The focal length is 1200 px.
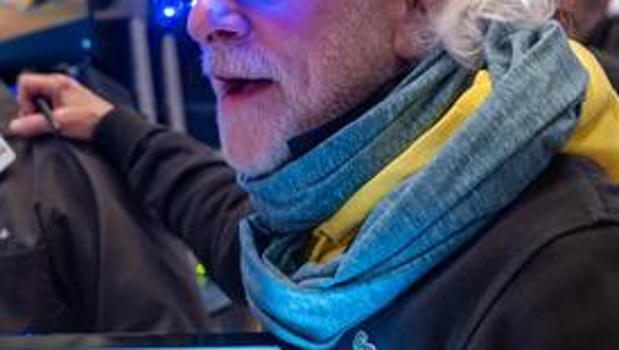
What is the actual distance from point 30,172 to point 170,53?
688 millimetres

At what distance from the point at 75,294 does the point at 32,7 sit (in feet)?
2.24

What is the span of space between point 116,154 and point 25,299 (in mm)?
275

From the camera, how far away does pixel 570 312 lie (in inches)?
40.3

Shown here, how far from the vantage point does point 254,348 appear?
1.28 m

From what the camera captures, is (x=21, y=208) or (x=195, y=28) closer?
(x=195, y=28)

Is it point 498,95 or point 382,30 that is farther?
point 382,30

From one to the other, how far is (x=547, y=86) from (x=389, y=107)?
171mm

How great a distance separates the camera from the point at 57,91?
209cm

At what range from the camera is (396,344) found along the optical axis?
1153 mm

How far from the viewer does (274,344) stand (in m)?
1.31

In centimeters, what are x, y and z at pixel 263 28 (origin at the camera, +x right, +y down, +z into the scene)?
(-5, -17, 134)

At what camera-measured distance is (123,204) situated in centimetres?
202

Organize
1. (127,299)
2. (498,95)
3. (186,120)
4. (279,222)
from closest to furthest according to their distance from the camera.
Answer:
(498,95) < (279,222) < (127,299) < (186,120)

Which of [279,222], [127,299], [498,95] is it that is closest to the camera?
[498,95]

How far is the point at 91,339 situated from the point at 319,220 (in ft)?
0.87

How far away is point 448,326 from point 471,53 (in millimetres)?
310

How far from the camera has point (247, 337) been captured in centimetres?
129

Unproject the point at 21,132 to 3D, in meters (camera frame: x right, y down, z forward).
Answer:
(-0.49, -0.07, 2.03)

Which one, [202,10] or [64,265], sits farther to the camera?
[64,265]

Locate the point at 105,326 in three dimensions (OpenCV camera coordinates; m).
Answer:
(-0.33, 0.24, 1.97)

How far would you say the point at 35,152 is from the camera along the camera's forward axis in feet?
6.68

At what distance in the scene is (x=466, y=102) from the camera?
1.19m
